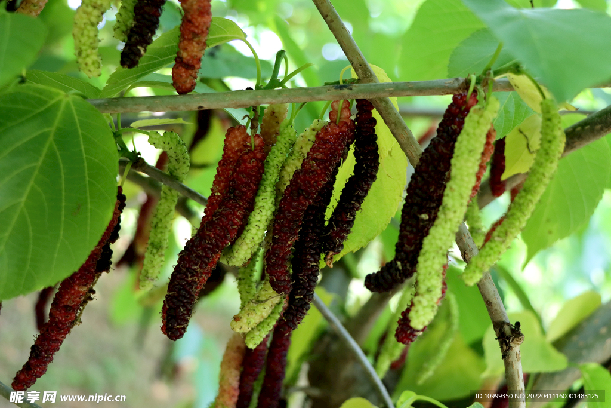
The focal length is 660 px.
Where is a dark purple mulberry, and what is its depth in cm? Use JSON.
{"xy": [210, 241], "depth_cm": 25.0}
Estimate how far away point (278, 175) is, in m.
0.265
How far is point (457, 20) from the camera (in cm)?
36.8
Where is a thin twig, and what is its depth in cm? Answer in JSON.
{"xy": [283, 96], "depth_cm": 24.6}
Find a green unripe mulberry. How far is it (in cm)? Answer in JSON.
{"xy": [450, 212], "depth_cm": 21.7}
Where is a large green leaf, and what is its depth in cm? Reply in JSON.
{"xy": [379, 189], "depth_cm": 29.8}
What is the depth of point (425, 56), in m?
0.410
